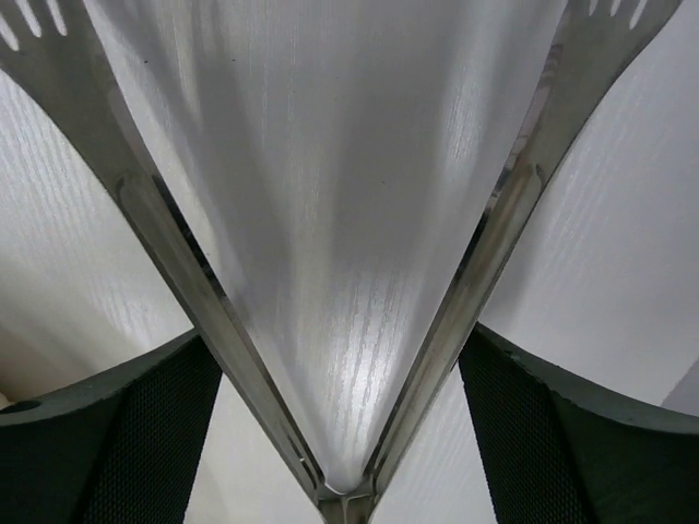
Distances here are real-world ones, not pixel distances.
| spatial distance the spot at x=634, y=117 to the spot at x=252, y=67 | 9 cm |
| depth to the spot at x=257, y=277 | 14 cm |
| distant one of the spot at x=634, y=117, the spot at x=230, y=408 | The spot at x=230, y=408 |
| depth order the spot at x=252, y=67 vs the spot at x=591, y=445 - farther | The spot at x=252, y=67 |
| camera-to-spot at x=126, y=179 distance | 11 cm |
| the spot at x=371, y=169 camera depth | 11 cm |
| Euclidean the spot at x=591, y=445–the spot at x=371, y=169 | 8 cm |
